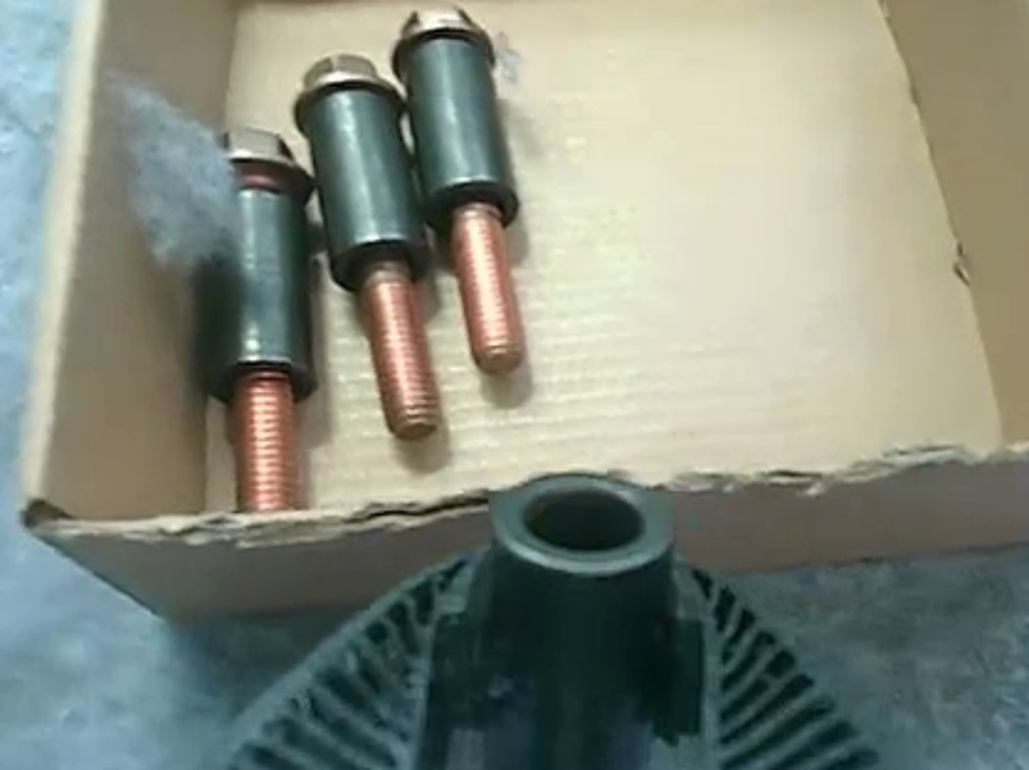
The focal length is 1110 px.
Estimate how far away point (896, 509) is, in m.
0.161
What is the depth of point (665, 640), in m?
0.116
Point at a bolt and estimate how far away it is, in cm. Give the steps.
Location: (445, 53)
Opposite edges: (426, 200), (512, 180)
Size in the image = √((512 − 426)² + (200 − 180)²) = 88 px
Actual size ≈ 1.6 cm
Depth = focal length × actual size / size in the image = 1110 × 1.6 / 88 = 20.2 cm
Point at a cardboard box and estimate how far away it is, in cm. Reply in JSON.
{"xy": [845, 292], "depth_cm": 21.2}
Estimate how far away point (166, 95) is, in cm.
19.0
